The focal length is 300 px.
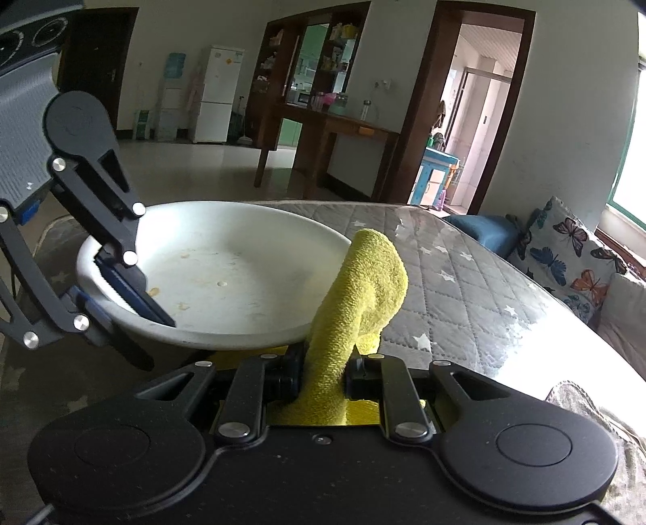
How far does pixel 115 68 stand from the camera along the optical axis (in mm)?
2753

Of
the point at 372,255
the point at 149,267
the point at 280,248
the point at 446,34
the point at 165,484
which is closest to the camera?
the point at 165,484

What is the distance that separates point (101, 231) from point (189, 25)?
469.0cm

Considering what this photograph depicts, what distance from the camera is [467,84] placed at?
3.14 meters

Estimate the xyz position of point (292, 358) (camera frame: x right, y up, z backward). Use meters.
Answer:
(-0.011, -0.032, -0.102)

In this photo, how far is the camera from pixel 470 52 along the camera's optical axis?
2872 millimetres

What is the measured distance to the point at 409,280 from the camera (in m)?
0.35

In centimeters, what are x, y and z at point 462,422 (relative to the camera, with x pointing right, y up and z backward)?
(3.0, -3.4, -5.6)

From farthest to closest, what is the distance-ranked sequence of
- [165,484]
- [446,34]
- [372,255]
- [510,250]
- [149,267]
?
[446,34] > [510,250] > [149,267] > [372,255] > [165,484]

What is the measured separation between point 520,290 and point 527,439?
0.46m

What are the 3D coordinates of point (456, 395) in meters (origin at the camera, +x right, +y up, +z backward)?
(0.034, -0.033, -0.068)

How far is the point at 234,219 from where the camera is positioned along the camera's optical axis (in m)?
0.28

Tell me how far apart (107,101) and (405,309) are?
4802 mm

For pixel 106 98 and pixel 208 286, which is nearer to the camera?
pixel 208 286

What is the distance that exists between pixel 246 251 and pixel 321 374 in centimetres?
19.0

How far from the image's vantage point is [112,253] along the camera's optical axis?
0.381 feet

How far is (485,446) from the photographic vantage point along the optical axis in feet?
0.15

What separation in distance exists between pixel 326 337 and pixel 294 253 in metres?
0.15

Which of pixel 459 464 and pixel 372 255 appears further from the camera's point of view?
pixel 372 255

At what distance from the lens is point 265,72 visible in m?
3.59

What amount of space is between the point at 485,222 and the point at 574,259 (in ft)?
1.78

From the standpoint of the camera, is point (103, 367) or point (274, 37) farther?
point (274, 37)

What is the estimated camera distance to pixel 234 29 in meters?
3.19
